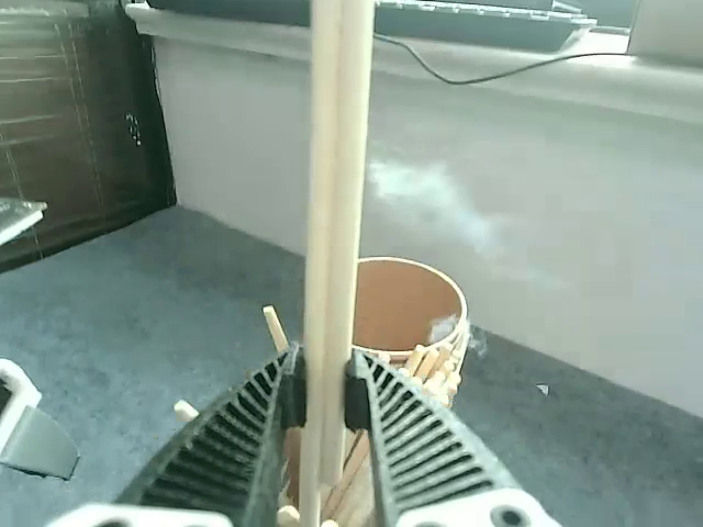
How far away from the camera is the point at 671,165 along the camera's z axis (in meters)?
0.352

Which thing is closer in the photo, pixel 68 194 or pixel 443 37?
pixel 443 37

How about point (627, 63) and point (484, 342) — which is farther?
point (484, 342)

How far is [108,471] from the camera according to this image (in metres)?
0.370

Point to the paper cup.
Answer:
(401,313)

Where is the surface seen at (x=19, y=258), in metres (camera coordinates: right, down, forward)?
(-0.427, -0.007, 0.618)

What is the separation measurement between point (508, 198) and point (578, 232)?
64mm

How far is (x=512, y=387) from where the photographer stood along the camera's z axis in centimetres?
44.3

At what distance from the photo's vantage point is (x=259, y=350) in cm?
48.6

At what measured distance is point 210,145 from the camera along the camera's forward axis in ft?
2.162

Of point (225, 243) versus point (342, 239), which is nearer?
point (342, 239)

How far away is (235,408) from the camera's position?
98mm

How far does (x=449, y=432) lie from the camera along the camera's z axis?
0.092 meters

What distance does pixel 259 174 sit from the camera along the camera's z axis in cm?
62.6

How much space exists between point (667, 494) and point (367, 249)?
0.345 m

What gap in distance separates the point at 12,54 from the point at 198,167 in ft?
0.782

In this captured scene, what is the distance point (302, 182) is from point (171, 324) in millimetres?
216

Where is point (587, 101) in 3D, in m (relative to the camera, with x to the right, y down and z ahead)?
(0.157, -0.114, 0.347)
